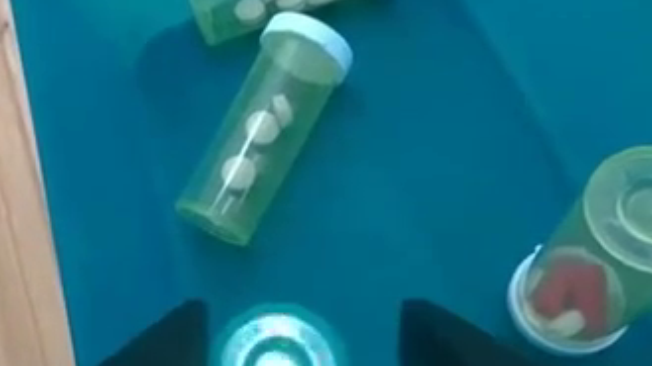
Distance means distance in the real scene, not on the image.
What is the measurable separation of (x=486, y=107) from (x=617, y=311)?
0.07m

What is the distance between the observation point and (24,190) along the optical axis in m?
0.20

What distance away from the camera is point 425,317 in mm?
99

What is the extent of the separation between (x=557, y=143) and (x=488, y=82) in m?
0.03

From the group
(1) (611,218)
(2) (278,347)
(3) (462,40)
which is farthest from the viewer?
(3) (462,40)

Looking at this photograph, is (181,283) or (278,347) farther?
(181,283)

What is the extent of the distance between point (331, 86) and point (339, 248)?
0.04 m

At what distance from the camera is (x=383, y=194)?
0.600 ft

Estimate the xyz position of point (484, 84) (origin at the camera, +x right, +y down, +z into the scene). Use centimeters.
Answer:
(4.5, -2.8, 19.3)

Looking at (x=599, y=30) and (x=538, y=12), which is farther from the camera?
(x=538, y=12)

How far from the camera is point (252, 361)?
9.3cm

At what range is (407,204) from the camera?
18.1 cm

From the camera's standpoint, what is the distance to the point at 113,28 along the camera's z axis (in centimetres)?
19.8

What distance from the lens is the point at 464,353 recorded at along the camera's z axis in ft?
0.28

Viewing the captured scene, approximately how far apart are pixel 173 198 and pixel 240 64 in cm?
4.9

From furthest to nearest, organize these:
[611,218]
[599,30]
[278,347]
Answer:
[599,30] → [611,218] → [278,347]

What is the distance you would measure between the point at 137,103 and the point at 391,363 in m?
0.11

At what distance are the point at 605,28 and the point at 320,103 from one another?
0.07m

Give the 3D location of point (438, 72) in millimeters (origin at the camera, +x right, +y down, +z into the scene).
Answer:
(32, -32, 197)

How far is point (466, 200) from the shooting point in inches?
7.07

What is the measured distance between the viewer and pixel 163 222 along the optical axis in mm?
183

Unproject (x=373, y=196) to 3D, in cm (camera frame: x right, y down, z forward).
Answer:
(1.3, 0.4, 18.3)

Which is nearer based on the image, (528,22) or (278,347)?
(278,347)
